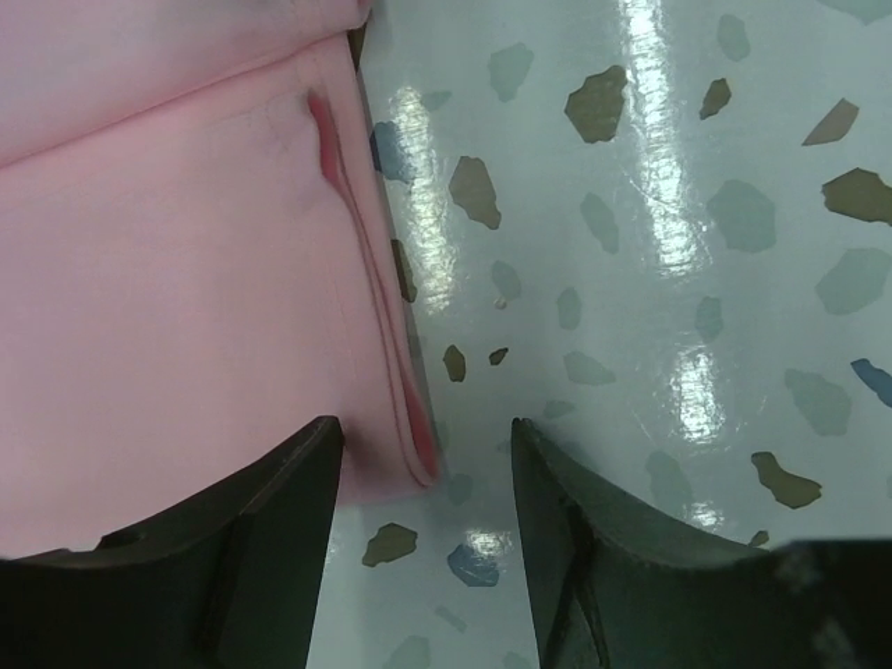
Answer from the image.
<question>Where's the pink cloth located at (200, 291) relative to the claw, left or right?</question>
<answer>left</answer>
